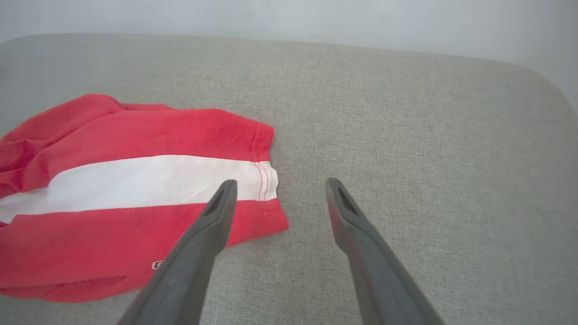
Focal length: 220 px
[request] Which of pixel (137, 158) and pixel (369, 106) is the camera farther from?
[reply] pixel (369, 106)
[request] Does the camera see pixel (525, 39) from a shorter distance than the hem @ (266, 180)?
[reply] No
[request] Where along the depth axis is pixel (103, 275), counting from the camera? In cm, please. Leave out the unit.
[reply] 15.6
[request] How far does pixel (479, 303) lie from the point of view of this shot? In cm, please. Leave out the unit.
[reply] 16.5
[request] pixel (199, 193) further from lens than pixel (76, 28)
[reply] No
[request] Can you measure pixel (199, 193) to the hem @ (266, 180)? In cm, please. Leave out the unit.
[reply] 5.5
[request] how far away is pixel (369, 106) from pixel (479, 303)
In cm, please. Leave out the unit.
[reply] 21.1
